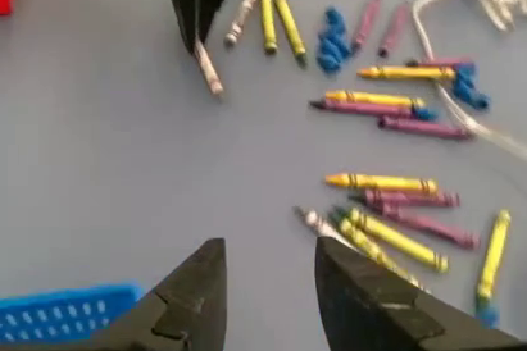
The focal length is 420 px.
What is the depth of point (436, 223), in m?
0.310
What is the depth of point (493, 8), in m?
0.438
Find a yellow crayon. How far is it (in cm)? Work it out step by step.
Location: (363, 220)
Endpoints: (347, 213), (448, 267)
Apparent size = √((448 − 347)² + (267 − 213)²) = 115 px
True size ≈ 8.1 cm
Distance from the camera = focal length × true size ÷ apparent size = 420 × 8.1 ÷ 115 = 29.6 cm
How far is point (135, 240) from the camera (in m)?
0.270
